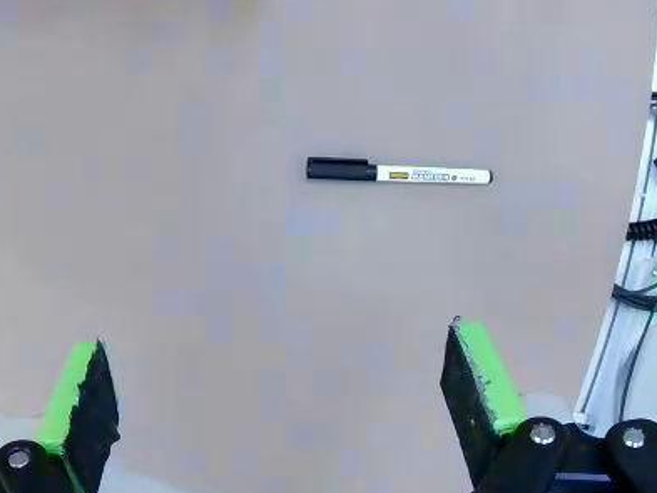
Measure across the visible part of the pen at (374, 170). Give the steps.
True size: about 13.9 cm
Opposite edges: (306, 168), (492, 174)
Size in the image = sqrt((492 - 306)^2 + (174 - 168)^2) = 186 px
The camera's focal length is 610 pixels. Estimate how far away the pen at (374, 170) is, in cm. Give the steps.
Distance = focal length * true size / size in the image = 610 * 13.9 / 186 = 45.6 cm
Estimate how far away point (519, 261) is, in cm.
42.1
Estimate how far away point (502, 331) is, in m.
0.415
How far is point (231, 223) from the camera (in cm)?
43.5
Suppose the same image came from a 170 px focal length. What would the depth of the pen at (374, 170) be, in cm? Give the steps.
Distance = focal length * true size / size in the image = 170 * 13.9 / 186 = 12.7 cm
